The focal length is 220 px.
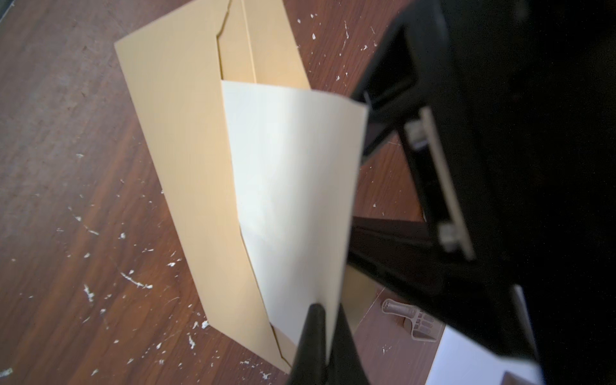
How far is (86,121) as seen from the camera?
0.528 ft

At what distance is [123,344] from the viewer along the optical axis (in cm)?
19.3

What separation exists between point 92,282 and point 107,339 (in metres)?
0.05

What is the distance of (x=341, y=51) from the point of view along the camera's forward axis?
0.946 feet

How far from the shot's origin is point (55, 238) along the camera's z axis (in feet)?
0.52

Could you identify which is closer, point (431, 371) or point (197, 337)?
point (197, 337)

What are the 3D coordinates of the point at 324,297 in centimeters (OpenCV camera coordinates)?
(0.5, 3.9, 8.5)

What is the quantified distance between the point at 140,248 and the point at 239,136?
6.44 inches

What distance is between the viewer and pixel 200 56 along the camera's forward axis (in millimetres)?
108

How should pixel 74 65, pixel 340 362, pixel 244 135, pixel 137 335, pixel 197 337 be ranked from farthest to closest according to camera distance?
pixel 197 337 → pixel 137 335 → pixel 74 65 → pixel 244 135 → pixel 340 362

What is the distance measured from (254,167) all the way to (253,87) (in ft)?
0.11

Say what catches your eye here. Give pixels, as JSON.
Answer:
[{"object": "letter paper", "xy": [293, 200]}, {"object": "mustard envelope", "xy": [179, 166]}]

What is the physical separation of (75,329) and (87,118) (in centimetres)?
15.6

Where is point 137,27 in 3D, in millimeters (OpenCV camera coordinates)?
(-137, -122, 170)

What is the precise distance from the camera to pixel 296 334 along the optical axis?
4.81 inches

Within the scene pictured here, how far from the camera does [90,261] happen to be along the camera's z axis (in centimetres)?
17.3

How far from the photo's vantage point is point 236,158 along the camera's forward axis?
0.11m

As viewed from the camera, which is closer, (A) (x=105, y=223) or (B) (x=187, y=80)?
(B) (x=187, y=80)
